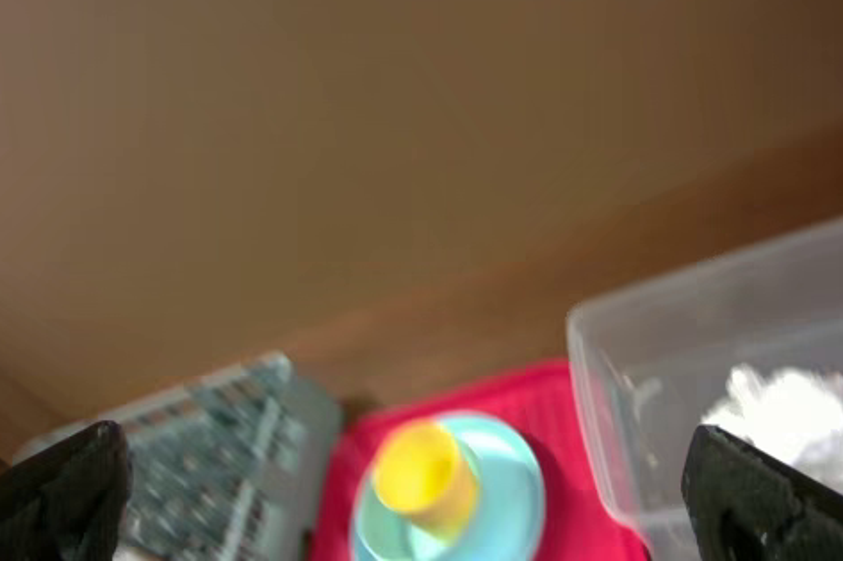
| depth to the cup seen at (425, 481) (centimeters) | 44.7 |
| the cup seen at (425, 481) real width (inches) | 3.4 |
